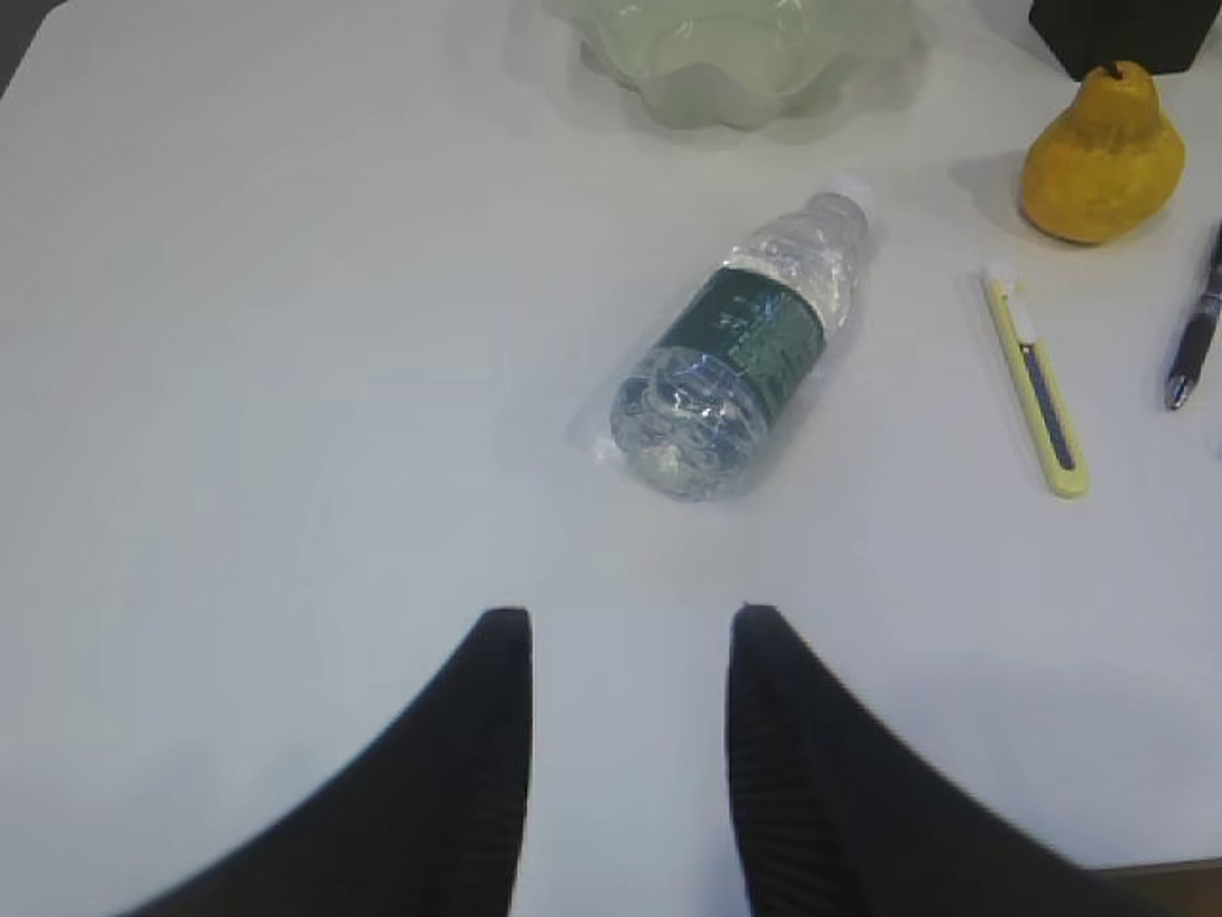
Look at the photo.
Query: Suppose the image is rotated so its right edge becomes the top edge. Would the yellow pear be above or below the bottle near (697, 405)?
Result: above
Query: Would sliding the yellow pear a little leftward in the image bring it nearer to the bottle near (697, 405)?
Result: yes
